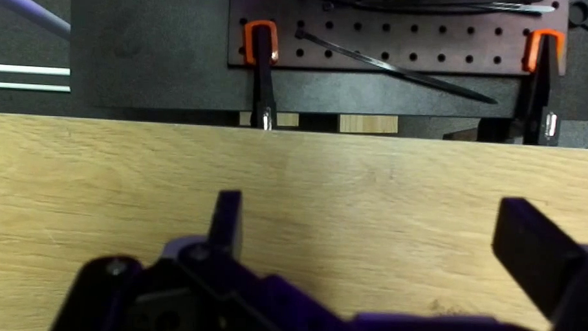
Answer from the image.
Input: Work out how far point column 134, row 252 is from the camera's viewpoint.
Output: 0.329 meters
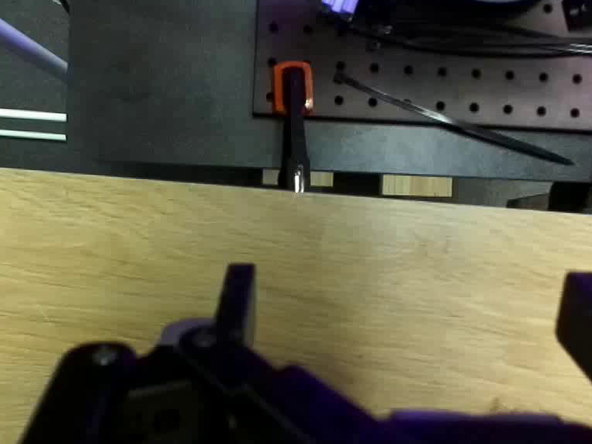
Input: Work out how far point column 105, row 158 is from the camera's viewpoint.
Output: 0.459 meters
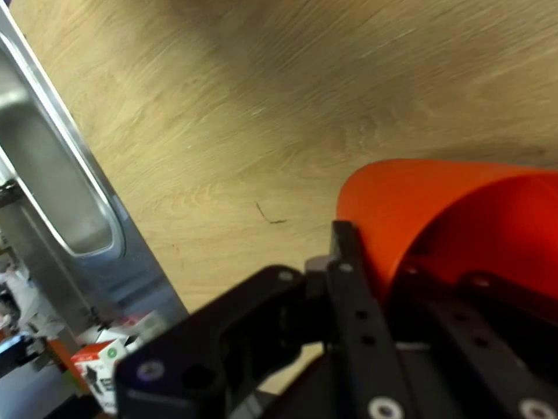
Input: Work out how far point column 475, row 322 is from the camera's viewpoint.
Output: 0.096 meters
